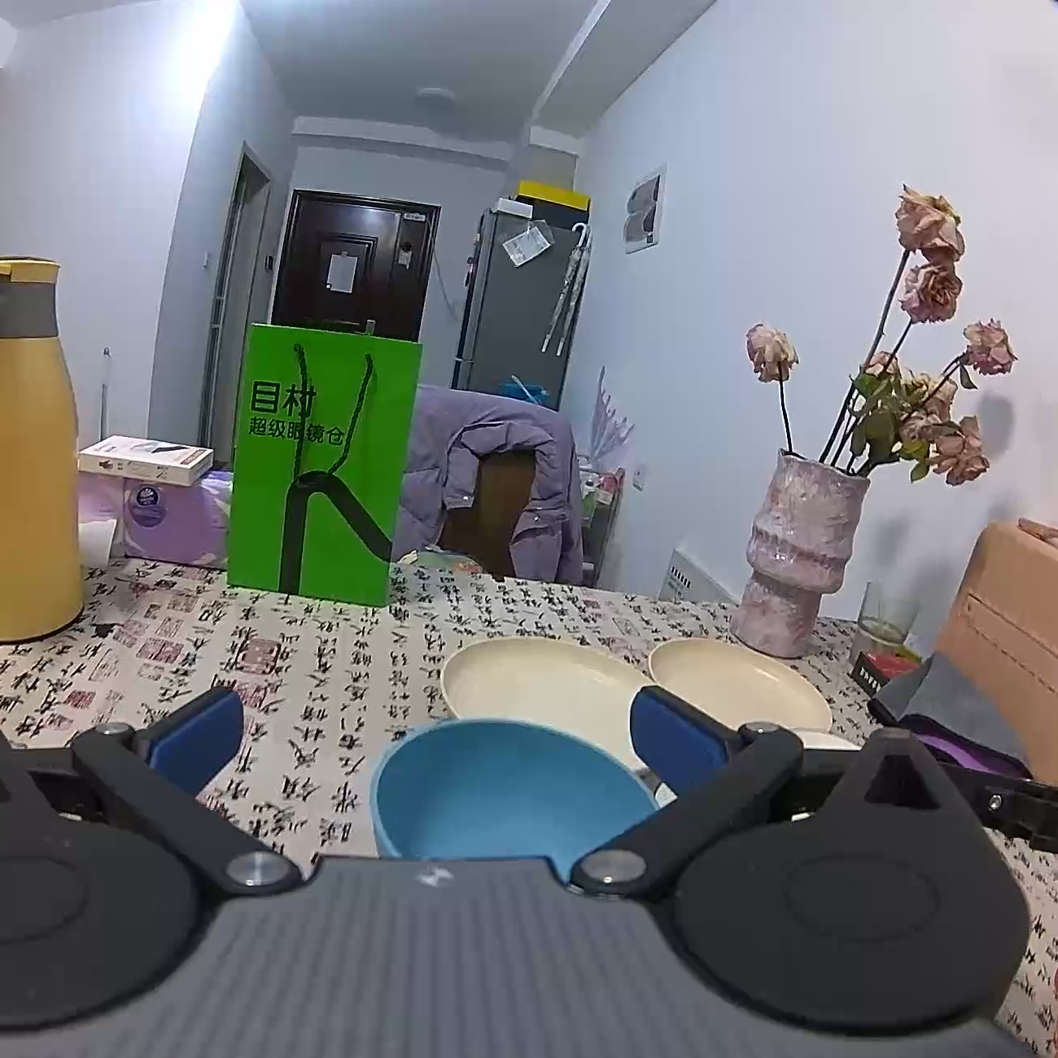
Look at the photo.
Knock the pink vase into the yellow jug: which way does the yellow jug go on camera, right or left? Answer: left
Which of the yellow jug or the pink vase would a right-to-left scan of the image pass over first? Answer: the pink vase
Scanning sideways across the image, starting from which edge, right or left, would the cream plate @ (736, 684) turn up later? Answer: left
